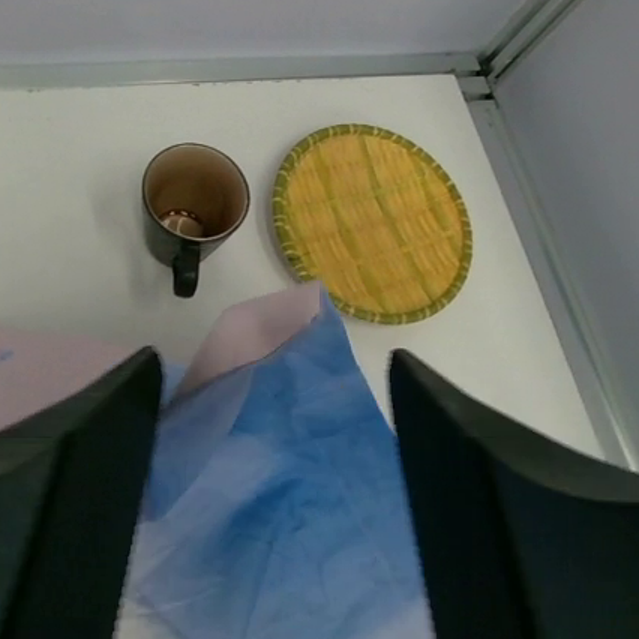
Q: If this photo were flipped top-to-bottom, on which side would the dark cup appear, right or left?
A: left
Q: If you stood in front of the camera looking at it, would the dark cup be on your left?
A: no
